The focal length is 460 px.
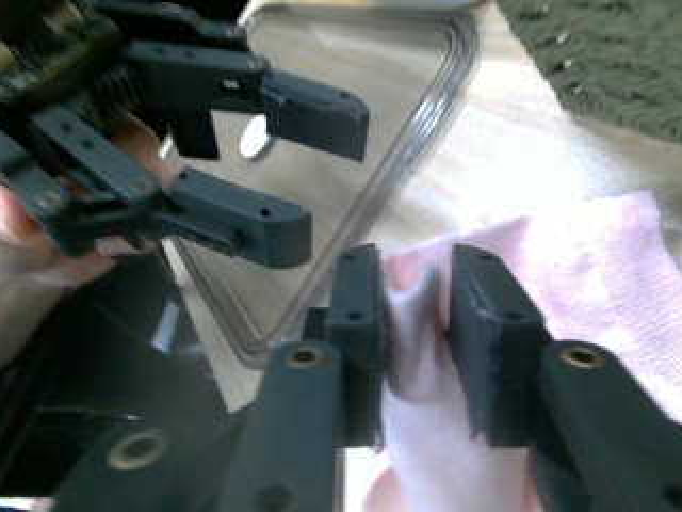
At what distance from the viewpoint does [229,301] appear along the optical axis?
0.910 feet

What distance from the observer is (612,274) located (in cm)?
13.0

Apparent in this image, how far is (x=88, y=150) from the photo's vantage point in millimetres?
140

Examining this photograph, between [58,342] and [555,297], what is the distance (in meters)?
0.404

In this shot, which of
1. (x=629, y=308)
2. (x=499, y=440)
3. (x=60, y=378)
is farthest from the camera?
(x=60, y=378)

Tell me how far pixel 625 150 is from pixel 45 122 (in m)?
0.179

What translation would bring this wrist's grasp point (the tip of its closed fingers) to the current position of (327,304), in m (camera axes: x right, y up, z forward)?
(-0.023, -0.014, 0.102)

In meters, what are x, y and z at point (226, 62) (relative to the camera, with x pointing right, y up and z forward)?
(-0.040, 0.069, 0.167)

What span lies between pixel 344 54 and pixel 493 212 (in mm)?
170

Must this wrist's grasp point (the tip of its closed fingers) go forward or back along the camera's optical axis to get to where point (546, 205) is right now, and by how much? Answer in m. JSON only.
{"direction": "forward", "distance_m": 0.042}

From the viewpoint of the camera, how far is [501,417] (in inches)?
2.82

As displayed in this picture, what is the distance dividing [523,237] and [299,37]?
0.261 meters

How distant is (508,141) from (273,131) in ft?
0.297

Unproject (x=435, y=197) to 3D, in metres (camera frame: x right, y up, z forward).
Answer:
(0.040, 0.025, 0.192)

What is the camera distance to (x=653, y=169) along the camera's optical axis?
0.132 meters

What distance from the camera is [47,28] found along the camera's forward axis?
0.161 metres

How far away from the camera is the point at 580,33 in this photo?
116 millimetres

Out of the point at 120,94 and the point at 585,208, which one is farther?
the point at 120,94

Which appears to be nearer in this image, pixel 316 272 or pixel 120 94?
pixel 120 94

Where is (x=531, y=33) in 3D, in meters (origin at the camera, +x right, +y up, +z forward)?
(0.056, 0.066, 0.132)

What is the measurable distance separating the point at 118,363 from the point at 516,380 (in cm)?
46.2

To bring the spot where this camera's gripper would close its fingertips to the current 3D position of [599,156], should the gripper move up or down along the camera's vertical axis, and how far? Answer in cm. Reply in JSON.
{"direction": "up", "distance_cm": 4.1}

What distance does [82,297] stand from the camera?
405 millimetres

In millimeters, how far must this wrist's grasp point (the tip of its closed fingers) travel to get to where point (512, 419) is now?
45

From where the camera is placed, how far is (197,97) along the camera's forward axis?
0.175 metres

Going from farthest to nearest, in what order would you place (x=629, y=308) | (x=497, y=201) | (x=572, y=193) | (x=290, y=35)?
1. (x=290, y=35)
2. (x=497, y=201)
3. (x=572, y=193)
4. (x=629, y=308)

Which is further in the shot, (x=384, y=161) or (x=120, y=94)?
(x=384, y=161)
